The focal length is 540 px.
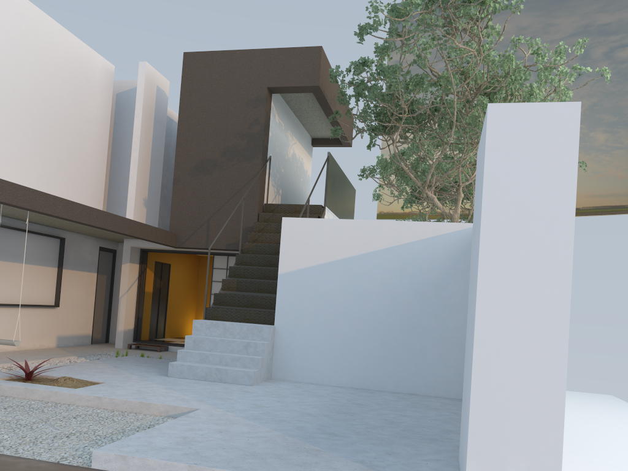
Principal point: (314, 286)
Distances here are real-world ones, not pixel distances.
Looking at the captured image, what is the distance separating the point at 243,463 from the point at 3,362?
5.70 metres

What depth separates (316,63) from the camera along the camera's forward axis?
979cm

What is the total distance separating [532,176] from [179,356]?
17.6 ft

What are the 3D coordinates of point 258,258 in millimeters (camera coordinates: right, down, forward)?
(-905, -459, 8825)

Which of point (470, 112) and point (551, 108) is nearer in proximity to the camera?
point (551, 108)

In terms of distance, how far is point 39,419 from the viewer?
15.5 feet

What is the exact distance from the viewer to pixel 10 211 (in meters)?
8.08

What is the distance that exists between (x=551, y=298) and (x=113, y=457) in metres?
2.82

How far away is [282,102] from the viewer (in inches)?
430

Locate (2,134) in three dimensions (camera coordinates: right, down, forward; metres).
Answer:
(-4.94, -2.42, 8.59)

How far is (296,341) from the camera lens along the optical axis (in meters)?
7.39

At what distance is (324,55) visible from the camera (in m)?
10.0

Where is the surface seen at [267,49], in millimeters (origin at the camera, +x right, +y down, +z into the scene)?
(-868, -4380, 10019)

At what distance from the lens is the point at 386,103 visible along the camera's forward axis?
852 cm

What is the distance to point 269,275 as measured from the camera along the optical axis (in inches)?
335

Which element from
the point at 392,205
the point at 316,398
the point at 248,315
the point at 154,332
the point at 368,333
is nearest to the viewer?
the point at 316,398

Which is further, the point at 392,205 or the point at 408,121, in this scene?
the point at 392,205

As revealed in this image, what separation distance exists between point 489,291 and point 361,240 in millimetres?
4318

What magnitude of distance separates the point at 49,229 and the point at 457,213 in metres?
7.17

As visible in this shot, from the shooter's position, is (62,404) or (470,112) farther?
(470,112)

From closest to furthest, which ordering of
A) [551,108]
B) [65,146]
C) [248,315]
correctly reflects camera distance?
1. [551,108]
2. [248,315]
3. [65,146]

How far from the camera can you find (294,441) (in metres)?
4.10

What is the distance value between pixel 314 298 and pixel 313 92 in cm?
467
